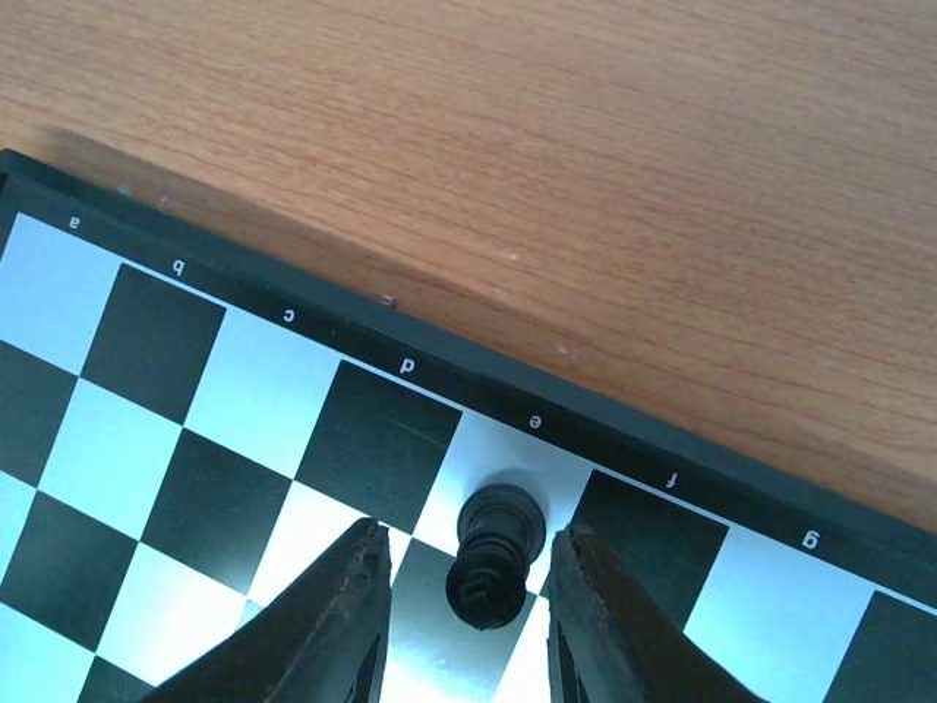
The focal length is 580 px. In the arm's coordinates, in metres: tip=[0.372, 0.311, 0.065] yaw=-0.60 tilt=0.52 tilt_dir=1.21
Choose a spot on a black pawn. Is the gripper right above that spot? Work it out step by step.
Black pawn: pixel (502, 526)
Going straight down, the gripper lands at: (476, 543)
Offset right in the picture ≈ 0.003 m
Offset up in the picture ≈ -0.002 m
Picture right, in the arm's axes = (cos(yaw), sin(yaw)) = (cos(-0.60), sin(-0.60)) = (0.825, -0.565)
Picture up, in the arm's axes = (-sin(yaw), cos(yaw)) = (0.565, 0.825)
Move = offset right × picture right + offset up × picture up = 0.003 × (0.825, -0.565) + (-0.002) × (0.565, 0.825) = (0.001, -0.003) m
New position = tip + move = (0.372, 0.311) + (0.001, -0.003) = (0.373, 0.308) m
Distance to move = √(0.001² + (-0.003)²) = 0.003 m
Lined up (within 0.02 m)? 0.003 < 0.02, so yes
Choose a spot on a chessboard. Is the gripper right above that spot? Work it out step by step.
Chessboard: pixel (193, 445)
Going straight down, the gripper lands at: (476, 543)
Offset right in the picture ≈ -0.075 m
Offset up in the picture ≈ 0.010 m
Picture right, in the arm's axes = (cos(yaw), sin(yaw)) = (cos(-0.60), sin(-0.60)) = (0.825, -0.565)
Picture up, in the arm's axes = (-sin(yaw), cos(yaw)) = (0.565, 0.825)
Move = offset right × picture right + offset up × picture up = -0.075 × (0.825, -0.565) + 0.010 × (0.565, 0.825) = (-0.056, 0.051) m
New position = tip + move = (0.372, 0.311) + (-0.056, 0.051) = (0.316, 0.362) m
Distance to move = √((-0.056)² + 0.051²) = 0.076 m
Lined up (within 0.02 m)? 0.076 ≥ 0.02, so no
